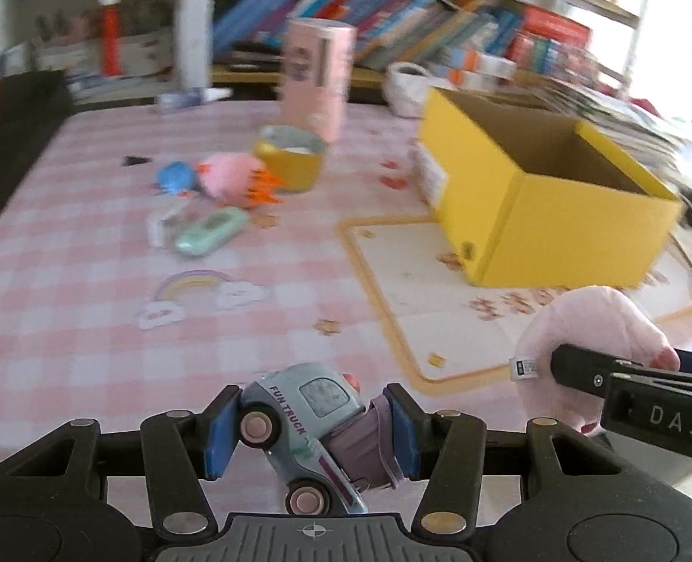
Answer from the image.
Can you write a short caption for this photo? A gripper holds a small toy truck above a checked tabletop with an open box and other small items.
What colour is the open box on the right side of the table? Yellow
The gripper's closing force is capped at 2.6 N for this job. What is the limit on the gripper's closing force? The closing force is limited to 2.6 N.
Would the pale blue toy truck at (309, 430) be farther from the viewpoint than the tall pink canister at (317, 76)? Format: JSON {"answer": false}
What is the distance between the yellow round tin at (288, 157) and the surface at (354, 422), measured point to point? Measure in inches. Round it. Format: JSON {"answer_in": 14}
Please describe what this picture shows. A black gripper with blue pads is holding a toy truck over a pink and white checked table, with a yellow box, a pink plush and other small objects around it and books behind.
